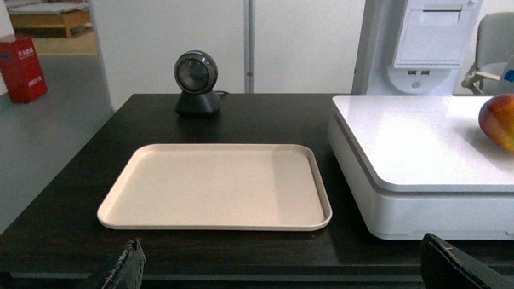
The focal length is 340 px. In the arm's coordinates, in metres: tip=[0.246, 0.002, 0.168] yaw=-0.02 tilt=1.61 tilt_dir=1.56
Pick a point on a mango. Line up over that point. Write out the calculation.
Mango: pixel (500, 122)
Spot straight below the gripper: below the picture
Error right in the picture: about 0.288 m
Error up in the picture: about 0.303 m
Picture right, in the arm's axes = (cos(yaw), sin(yaw)) = (cos(-0.02), sin(-0.02)) = (1.000, -0.020)
Picture up, in the arm's axes = (-sin(yaw), cos(yaw)) = (0.020, 1.000)
Move = error right * picture right + error up * picture up = 0.288 * (1.000, -0.020) + 0.303 * (0.020, 1.000) = (0.294, 0.297) m
Target = tip + move = (0.246, 0.002) + (0.294, 0.297) = (0.540, 0.299) m
Distance to move = sqrt(0.294^2 + 0.297^2) = 0.418 m
Lined up before the move (within 0.02 m)? 0.418 >= 0.02, so no
